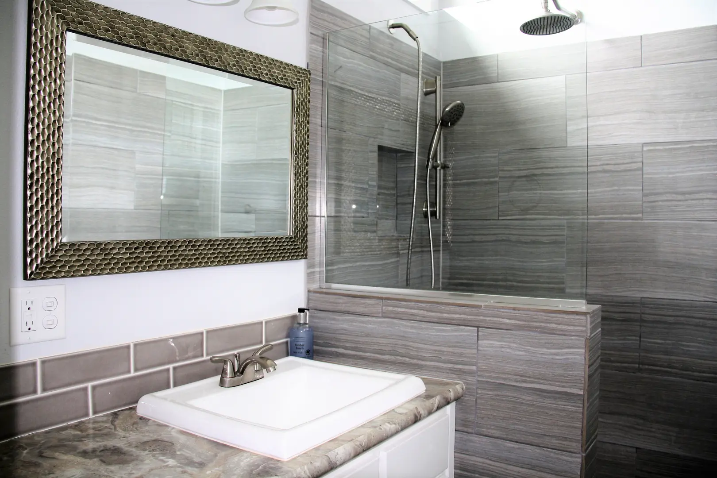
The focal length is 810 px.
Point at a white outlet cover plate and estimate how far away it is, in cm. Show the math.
Location: (39, 314)
Opposite edges: (17, 345), (56, 285)
Span in the image = sqrt((56 - 17)^2 + (345 - 285)^2) = 72 px
Actual span: about 14.7 cm
Depth = focal length * actual span / span in the image = 810 * 14.7 / 72 = 165.4 cm
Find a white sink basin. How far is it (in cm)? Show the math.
Location: (283, 406)
Opposite edges: (141, 415), (425, 389)
Span in the image = sqrt((425 - 141)^2 + (415 - 389)^2) = 285 px
Actual span: about 64.8 cm
Depth = focal length * actual span / span in the image = 810 * 64.8 / 285 = 184.2 cm
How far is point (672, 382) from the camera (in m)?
2.70
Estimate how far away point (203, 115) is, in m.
1.96
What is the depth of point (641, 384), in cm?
274.1
